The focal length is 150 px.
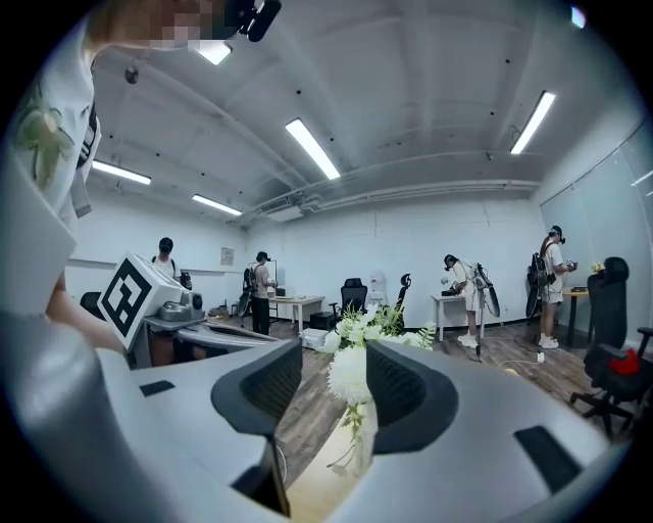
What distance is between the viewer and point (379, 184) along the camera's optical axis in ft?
11.998

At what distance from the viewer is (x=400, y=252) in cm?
347.9

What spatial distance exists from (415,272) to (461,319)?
1.533 meters

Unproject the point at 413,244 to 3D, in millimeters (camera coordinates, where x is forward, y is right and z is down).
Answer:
(3378, 1982, -471)

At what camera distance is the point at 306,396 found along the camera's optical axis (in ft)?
4.606

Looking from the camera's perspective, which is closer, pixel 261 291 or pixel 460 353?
pixel 460 353

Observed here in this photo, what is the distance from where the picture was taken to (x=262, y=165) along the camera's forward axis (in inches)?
116.57

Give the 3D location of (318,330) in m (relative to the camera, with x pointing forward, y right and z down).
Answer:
(2.974, -0.209, 1.316)

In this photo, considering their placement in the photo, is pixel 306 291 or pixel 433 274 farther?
pixel 306 291

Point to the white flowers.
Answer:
(369, 334)

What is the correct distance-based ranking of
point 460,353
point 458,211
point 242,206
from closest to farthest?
1. point 460,353
2. point 458,211
3. point 242,206

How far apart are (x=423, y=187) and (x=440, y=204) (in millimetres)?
863

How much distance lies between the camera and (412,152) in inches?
121.95

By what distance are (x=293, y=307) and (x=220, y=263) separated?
3.094 meters

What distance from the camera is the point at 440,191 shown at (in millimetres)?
2823

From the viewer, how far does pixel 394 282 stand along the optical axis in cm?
346.3

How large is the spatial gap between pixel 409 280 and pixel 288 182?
361.3cm

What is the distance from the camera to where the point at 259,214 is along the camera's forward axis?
4.461 meters
